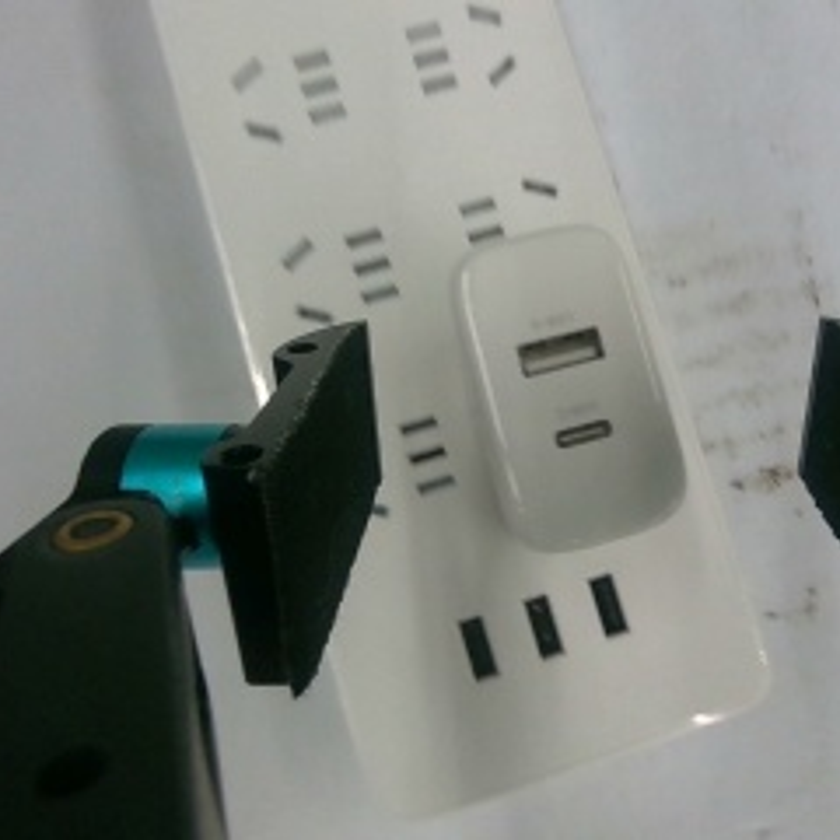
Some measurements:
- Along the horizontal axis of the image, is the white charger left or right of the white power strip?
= right
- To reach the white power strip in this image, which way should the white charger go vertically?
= up
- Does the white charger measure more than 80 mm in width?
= Nope.
